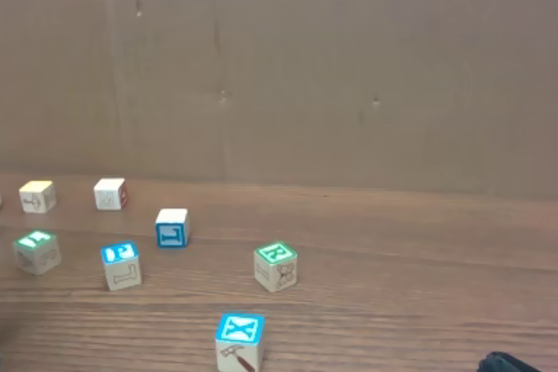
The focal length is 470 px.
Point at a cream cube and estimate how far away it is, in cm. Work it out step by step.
Position in the image: (38, 256)
Edges: (18, 262), (57, 242)
Apparent span = √((57 − 18)² + (262 − 242)²) = 44 px
Real span ≈ 4.1 cm
Distance = focal length × real span / apparent span = 470 × 4.1 / 44 = 43.8 cm
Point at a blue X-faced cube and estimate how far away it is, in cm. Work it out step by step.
Position in the image: (174, 216)
Edges: (172, 209), (172, 247)
Apparent span = 247 − 209 = 38 px
Real span ≈ 3.9 cm
Distance = focal length × real span / apparent span = 470 × 3.9 / 38 = 48.2 cm
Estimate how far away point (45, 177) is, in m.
0.69
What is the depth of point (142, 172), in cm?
67.7
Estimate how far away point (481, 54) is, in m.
0.52
